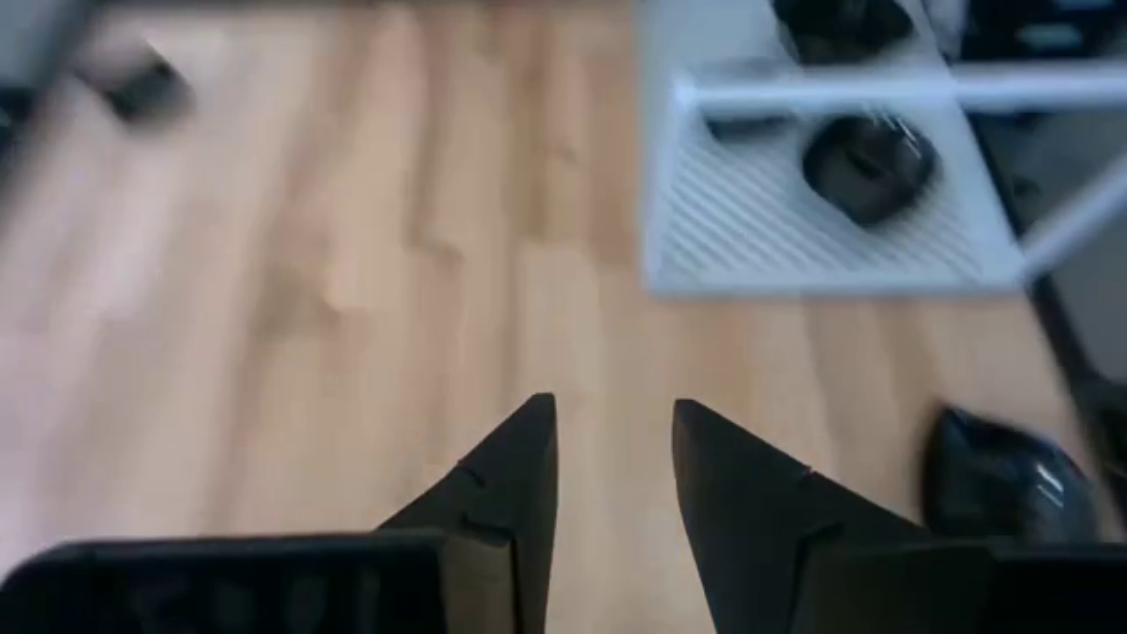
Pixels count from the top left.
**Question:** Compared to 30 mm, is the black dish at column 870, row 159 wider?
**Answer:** yep

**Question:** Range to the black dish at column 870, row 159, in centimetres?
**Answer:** Around 36.5 cm.

